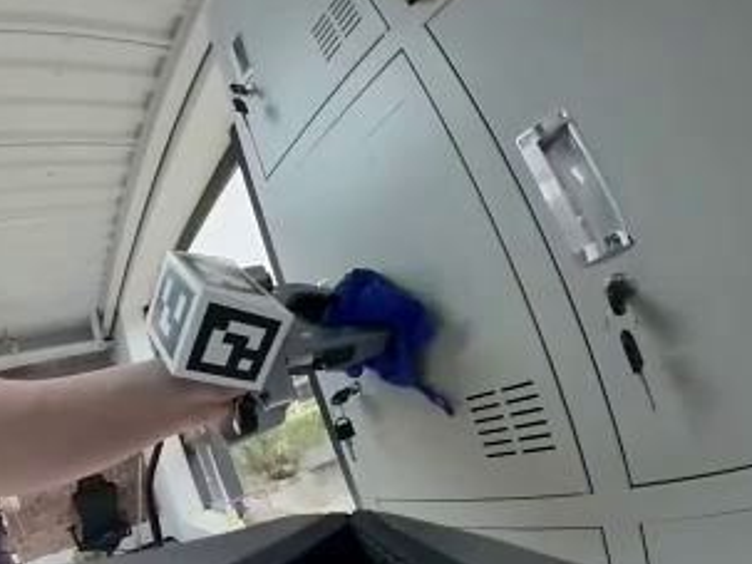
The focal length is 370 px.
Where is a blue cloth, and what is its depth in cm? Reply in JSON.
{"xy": [363, 296], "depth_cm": 32.4}
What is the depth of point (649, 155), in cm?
18.6
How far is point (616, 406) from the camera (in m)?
0.228
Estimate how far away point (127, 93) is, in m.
1.639
